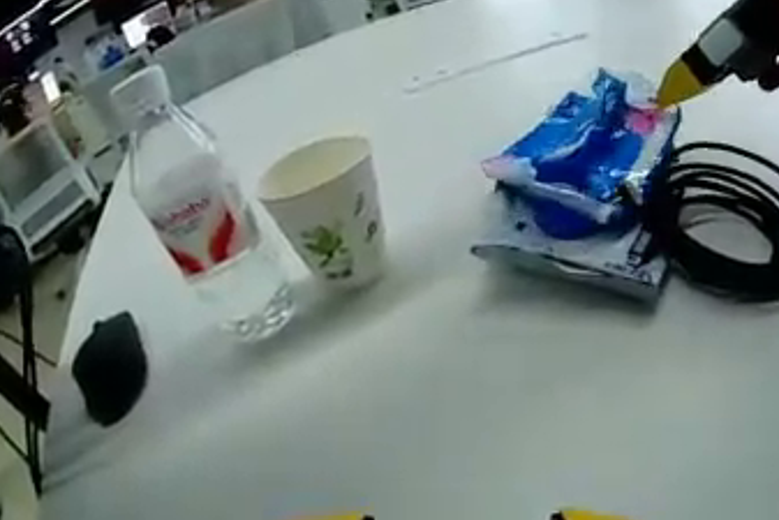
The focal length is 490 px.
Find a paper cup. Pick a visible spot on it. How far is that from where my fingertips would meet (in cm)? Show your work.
Where the fingertips would meet: pixel (452, 491), depth ≈ 12.4 cm
Paper cup: pixel (317, 190), depth ≈ 24.7 cm
Forward = object depth − fingertip depth = 24.7 − 12.4 = 12.3 cm
Right of the fingertips ≈ -7.4 cm
Down from the fingertips ≈ -11.0 cm
Distance = √(forward² + right² + down²) = √(12.3² + (-7.4)² + (-11.0)²) = 18.1 cm
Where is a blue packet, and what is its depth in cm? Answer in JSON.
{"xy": [599, 144], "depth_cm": 30.4}
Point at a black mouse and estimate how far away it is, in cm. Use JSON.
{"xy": [112, 354], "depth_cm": 27.4}
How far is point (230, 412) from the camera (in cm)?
25.1
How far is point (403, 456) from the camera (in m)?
0.214
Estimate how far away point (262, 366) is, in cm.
27.3
